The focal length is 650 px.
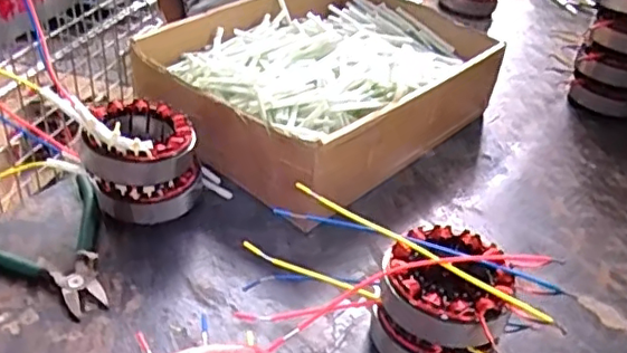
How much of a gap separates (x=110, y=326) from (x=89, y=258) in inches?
2.50

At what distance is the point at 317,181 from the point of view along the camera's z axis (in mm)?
523

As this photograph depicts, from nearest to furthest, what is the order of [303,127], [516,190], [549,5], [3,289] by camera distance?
[3,289] < [303,127] < [516,190] < [549,5]

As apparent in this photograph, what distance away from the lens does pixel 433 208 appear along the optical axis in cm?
59.3

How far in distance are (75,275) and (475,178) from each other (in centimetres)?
37.4

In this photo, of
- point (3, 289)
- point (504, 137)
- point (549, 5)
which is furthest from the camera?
point (549, 5)

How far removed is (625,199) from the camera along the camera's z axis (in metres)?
0.630

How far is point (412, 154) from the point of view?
0.629m

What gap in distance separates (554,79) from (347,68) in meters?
0.308

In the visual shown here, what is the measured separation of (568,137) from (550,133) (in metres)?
0.019

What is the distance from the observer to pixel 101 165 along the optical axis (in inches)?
19.31

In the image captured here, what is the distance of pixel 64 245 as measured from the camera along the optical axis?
1.675ft

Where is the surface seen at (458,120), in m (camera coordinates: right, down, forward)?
(0.150, -0.058, 0.666)

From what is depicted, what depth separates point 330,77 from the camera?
1.926 feet

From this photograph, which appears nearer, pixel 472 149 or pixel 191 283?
pixel 191 283

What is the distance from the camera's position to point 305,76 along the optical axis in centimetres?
58.9

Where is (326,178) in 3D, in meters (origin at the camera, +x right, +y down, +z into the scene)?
(0.011, 0.001, 0.529)

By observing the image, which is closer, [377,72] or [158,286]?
[158,286]

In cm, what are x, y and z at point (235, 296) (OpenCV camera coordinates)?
(-5.9, 9.0, 48.8)

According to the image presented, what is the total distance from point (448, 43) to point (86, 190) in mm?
420

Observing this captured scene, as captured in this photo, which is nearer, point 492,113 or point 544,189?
point 544,189

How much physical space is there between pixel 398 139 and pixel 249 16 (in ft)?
0.750

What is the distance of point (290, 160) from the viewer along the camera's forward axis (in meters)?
0.508
